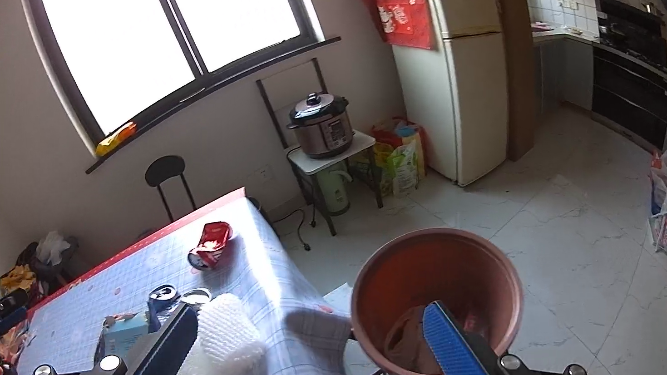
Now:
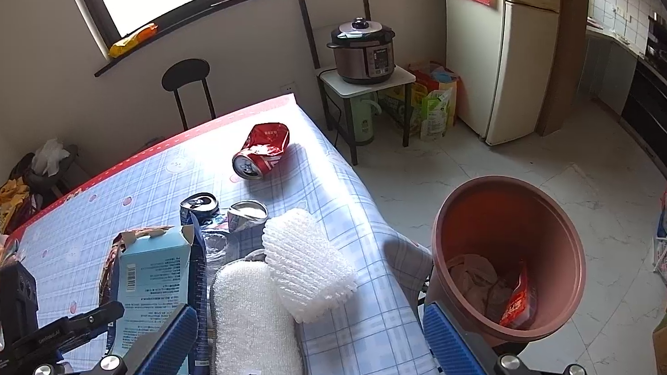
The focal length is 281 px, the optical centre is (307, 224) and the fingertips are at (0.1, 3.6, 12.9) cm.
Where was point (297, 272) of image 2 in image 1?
[216, 341]
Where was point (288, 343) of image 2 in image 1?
out of view
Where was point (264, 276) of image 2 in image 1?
[203, 346]
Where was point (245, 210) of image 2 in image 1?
[193, 297]
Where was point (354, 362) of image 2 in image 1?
out of view
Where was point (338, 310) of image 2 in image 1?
[255, 369]
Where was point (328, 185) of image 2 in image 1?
[256, 271]
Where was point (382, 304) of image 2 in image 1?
[281, 363]
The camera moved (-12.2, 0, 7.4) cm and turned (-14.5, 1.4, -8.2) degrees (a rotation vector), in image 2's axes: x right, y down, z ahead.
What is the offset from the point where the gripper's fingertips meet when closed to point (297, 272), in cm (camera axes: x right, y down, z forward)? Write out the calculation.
Same point in image 1: (216, 341)
Lens distortion: too large to triangulate
Depth ≈ 25.3 cm
Right of the camera = (x − centre x) × depth / focal length = (297 − 307) × 25.3 / 281 = -0.9 cm
Down from the camera = (y − centre y) × depth / focal length = (272 − 224) × 25.3 / 281 = 4.3 cm
From the fingertips = (right, down, depth) − fingertips = (-0.9, 4.3, 25.3) − (0.1, 3.6, 12.9) = (-1.0, 0.7, 12.4) cm
If I closed now, would that point be between the fingertips? no
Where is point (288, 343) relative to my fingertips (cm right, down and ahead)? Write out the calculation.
Same point in image 1: out of view, so can't triangulate
Depth ≈ 25.8 cm
Right of the camera ≈ -1.9 cm
Down from the camera ≈ 11.8 cm
From the fingertips = (right, down, depth) − fingertips = (-1.9, 11.8, 25.8) − (0.1, 3.6, 12.9) = (-2.0, 8.2, 12.9) cm
If I closed now, would that point be between the fingertips? no
